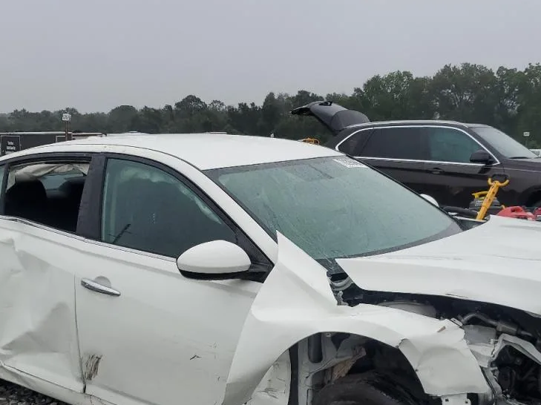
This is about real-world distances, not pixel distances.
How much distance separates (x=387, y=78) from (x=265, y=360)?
75974 mm

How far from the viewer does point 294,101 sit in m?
29.4

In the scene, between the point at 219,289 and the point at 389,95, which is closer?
the point at 219,289

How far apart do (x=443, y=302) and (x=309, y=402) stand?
0.70 metres

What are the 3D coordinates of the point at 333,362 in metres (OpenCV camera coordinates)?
(0.26, 0.66, 2.92)

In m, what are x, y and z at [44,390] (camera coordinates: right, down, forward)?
(-1.25, 1.04, 3.98)

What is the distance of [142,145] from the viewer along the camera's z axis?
12.8 ft

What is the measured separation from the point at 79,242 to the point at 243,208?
3.25ft

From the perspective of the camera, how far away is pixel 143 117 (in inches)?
850

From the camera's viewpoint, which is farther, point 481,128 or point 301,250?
point 481,128

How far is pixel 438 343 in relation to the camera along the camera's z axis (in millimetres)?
2453

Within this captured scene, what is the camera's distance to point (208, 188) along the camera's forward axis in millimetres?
3411

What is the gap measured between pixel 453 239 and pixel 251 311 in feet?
4.20

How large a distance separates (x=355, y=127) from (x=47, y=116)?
4984 centimetres

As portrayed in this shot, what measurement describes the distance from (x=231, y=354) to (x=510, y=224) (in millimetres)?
1871

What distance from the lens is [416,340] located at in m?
2.47

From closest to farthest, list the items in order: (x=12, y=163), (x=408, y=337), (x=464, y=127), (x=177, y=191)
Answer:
(x=408, y=337) < (x=177, y=191) < (x=12, y=163) < (x=464, y=127)

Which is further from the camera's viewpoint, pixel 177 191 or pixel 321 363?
pixel 177 191

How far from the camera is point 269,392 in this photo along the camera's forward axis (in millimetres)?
3020

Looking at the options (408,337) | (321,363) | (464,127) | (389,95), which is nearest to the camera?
(408,337)

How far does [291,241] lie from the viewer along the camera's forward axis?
3162 millimetres

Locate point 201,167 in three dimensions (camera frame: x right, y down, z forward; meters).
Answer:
(-0.33, -0.17, 3.55)

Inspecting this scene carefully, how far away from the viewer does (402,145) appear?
9902 mm
